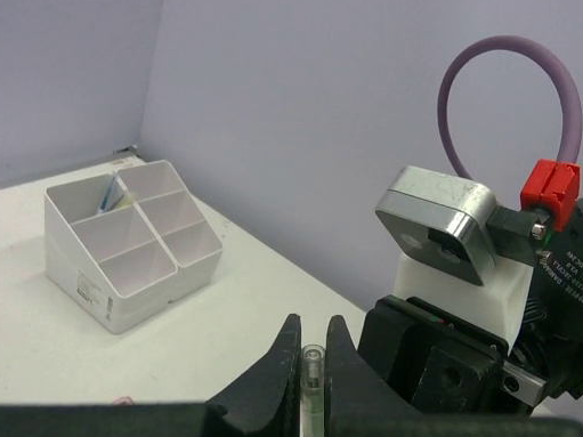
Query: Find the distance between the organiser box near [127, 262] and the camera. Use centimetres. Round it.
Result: approximately 56 centimetres
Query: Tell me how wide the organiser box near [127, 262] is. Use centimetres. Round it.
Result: approximately 22 centimetres
